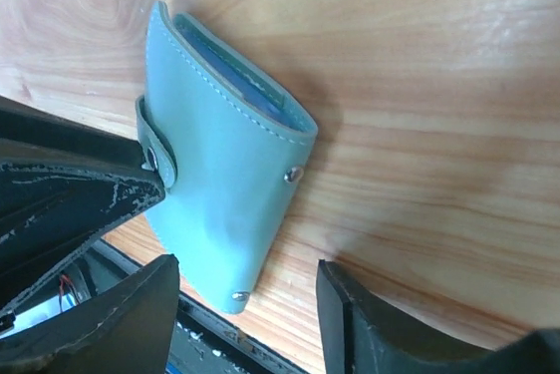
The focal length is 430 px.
(1) Is the closest approach of the TCP's axis to the card holder at pixel (228, 131) within 3 centimetres? Answer in JSON.
Solution: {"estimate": false}
(2) remaining TCP advance to the card holder at pixel (228, 131)? In centimetres, please. Answer in JSON.
Solution: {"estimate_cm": 2.3}
